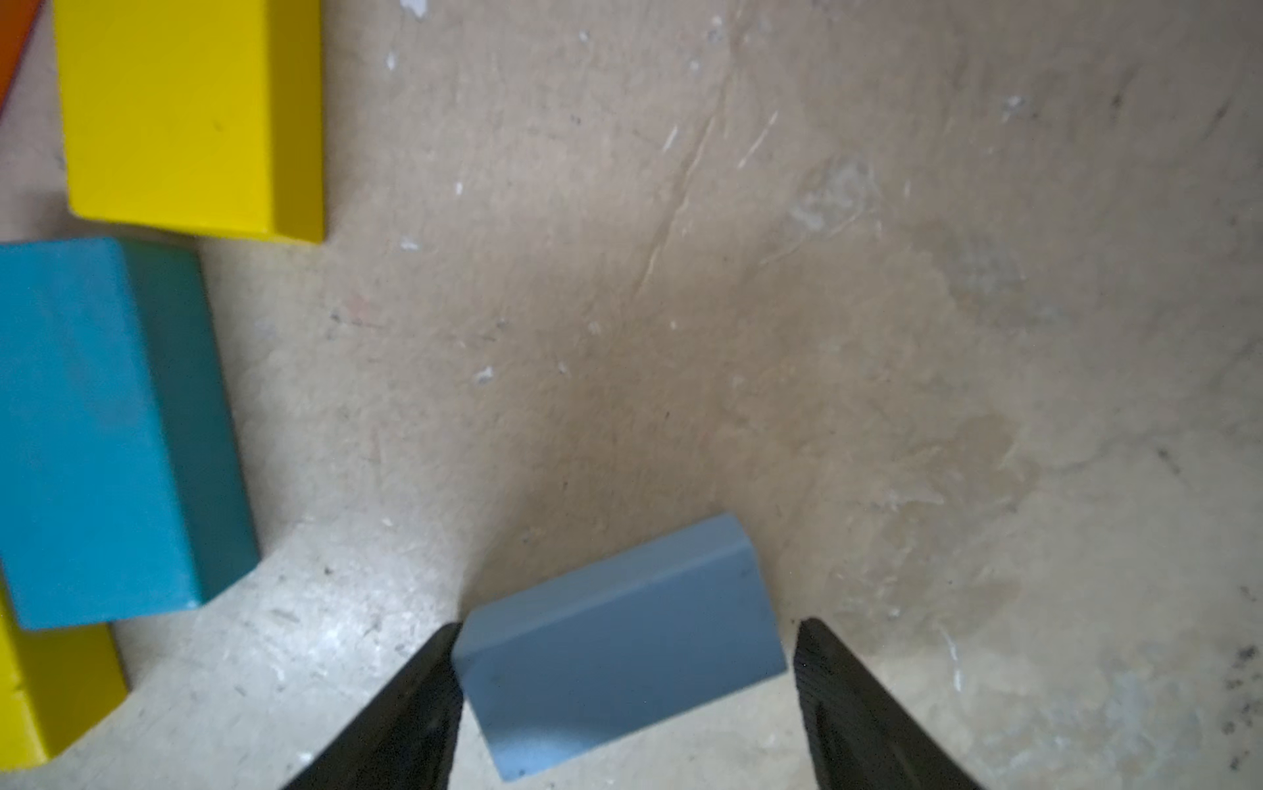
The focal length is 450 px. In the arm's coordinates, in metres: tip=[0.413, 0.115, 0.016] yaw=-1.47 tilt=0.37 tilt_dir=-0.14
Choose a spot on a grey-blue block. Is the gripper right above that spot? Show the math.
Grey-blue block: pixel (642, 634)
Where the gripper would land: (630, 647)
Gap right in the picture ~ 0.001 m
Gap up in the picture ~ 0.009 m
Picture right, in the arm's axes = (cos(yaw), sin(yaw)) = (cos(-1.47), sin(-1.47)) = (0.101, -0.995)
Picture up, in the arm's axes = (-sin(yaw), cos(yaw)) = (0.995, 0.101)
Move = gap right * picture right + gap up * picture up = 0.001 * (0.101, -0.995) + 0.009 * (0.995, 0.101) = (0.009, 0.000) m
New position = tip + move = (0.413, 0.115) + (0.009, 0.000) = (0.422, 0.115) m
Distance to move = sqrt(0.009**2 + 0.000**2) = 0.009 m
Lined up (within 0.02 m)? 0.009 < 0.02, so yes
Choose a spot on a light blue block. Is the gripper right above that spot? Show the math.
Light blue block: pixel (125, 508)
Where the gripper would land: (630, 647)
Gap right in the picture ~ -0.086 m
Gap up in the picture ~ 0.035 m
Picture right, in the arm's axes = (cos(yaw), sin(yaw)) = (cos(-1.47), sin(-1.47)) = (0.101, -0.995)
Picture up, in the arm's axes = (-sin(yaw), cos(yaw)) = (0.995, 0.101)
Move = gap right * picture right + gap up * picture up = -0.086 * (0.101, -0.995) + 0.035 * (0.995, 0.101) = (0.026, 0.089) m
New position = tip + move = (0.413, 0.115) + (0.026, 0.089) = (0.439, 0.204) m
Distance to move = sqrt(0.026**2 + 0.089**2) = 0.093 m
Lined up (within 0.02 m)? 0.093 >= 0.02, so no
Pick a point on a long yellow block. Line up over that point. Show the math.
Long yellow block: pixel (191, 83)
Where the gripper would land: (630, 647)
Gap right in the picture ~ -0.069 m
Gap up in the picture ~ 0.096 m
Picture right, in the arm's axes = (cos(yaw), sin(yaw)) = (cos(-1.47), sin(-1.47)) = (0.101, -0.995)
Picture up, in the arm's axes = (-sin(yaw), cos(yaw)) = (0.995, 0.101)
Move = gap right * picture right + gap up * picture up = -0.069 * (0.101, -0.995) + 0.096 * (0.995, 0.101) = (0.089, 0.078) m
New position = tip + move = (0.413, 0.115) + (0.089, 0.078) = (0.502, 0.193) m
Distance to move = sqrt(0.089**2 + 0.078**2) = 0.118 m
Lined up to begin with (within 0.02 m)? 0.118 >= 0.02, so no
